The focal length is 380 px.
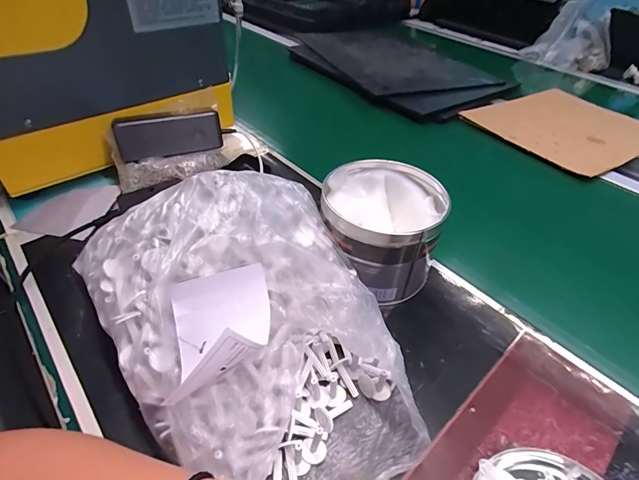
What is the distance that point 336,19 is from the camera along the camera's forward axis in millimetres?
1187

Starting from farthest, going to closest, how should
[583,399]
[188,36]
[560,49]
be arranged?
[560,49]
[188,36]
[583,399]

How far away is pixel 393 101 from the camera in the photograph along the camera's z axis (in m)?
0.766

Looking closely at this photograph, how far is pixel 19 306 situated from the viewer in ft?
1.243

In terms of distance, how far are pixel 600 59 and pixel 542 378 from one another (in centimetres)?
115.2

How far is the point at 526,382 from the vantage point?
1.120 ft

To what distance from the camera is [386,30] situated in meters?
1.430

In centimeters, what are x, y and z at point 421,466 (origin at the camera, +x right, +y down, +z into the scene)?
(7.8, 17.3, 28.6)

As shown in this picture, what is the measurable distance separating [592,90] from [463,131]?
75.4 centimetres

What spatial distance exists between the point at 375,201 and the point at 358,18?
3.536 ft

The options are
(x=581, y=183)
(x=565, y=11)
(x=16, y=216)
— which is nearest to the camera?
(x=16, y=216)

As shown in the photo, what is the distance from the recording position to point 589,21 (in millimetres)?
1055

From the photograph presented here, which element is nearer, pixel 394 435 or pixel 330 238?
pixel 394 435

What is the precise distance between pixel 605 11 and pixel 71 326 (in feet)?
4.883

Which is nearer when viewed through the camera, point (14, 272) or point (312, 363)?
point (312, 363)

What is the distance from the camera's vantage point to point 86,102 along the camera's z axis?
86.8cm

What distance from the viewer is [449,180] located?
2.683ft

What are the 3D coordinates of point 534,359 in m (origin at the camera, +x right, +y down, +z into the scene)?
(0.205, 0.114, 0.359)

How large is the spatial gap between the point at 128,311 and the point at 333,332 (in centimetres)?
16.2

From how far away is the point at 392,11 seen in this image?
1383 millimetres

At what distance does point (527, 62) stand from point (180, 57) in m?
1.065

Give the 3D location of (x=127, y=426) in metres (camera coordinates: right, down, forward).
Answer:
(-0.157, 0.152, 0.306)

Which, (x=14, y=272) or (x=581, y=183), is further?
(x=581, y=183)
